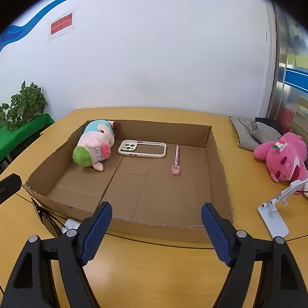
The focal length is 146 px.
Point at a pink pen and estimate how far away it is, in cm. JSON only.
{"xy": [175, 160], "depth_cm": 40.8}
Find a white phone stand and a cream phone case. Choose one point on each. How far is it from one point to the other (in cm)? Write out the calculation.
White phone stand: pixel (276, 213), depth ≈ 25.9 cm
Cream phone case: pixel (142, 148), depth ≈ 46.6 cm
Difference in the image plane ≈ 38.9 cm
Depth difference = 46.6 - 25.9 = 20.7 cm
Distance = √(difference in the image plane² + depth difference²) = √(38.9² + 20.7²) = 44.1 cm
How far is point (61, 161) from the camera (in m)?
0.36
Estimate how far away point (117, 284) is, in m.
0.17
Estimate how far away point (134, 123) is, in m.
0.47
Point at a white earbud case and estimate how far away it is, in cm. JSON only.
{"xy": [71, 225], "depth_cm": 23.7}
